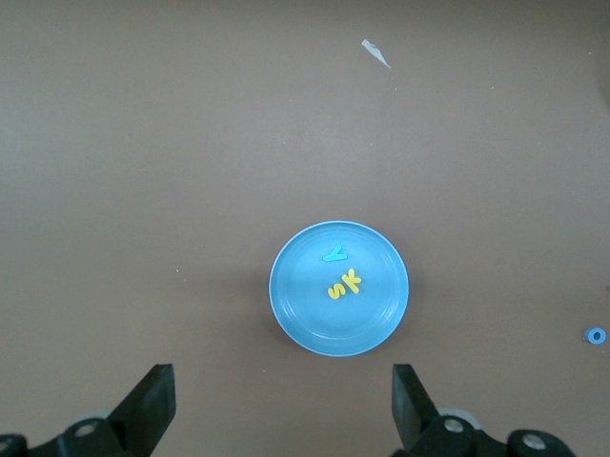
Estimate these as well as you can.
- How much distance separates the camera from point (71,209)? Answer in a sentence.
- I'd estimate 55.4 cm.
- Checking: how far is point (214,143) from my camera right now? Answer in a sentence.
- The depth is 53.6 cm.
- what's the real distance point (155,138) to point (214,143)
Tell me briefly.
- Somewhere around 8.8 cm.
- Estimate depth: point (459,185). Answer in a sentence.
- It's about 52.7 cm away.
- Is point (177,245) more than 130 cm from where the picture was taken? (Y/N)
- N.
